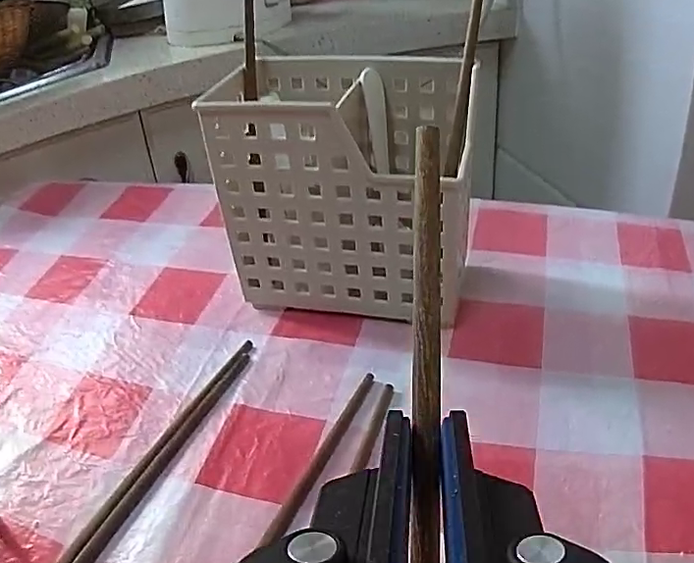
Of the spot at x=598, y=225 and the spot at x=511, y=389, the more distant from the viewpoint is the spot at x=598, y=225.
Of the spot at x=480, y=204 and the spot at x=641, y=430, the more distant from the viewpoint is the spot at x=480, y=204.
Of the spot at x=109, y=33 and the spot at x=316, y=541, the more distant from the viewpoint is the spot at x=109, y=33.
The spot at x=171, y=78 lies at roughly 23.5 inches from the camera.
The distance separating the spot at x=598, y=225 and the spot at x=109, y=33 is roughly 26.9 inches.
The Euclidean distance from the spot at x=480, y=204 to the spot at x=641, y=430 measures 9.9 inches.
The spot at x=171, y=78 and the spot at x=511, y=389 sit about 18.7 inches from each other.
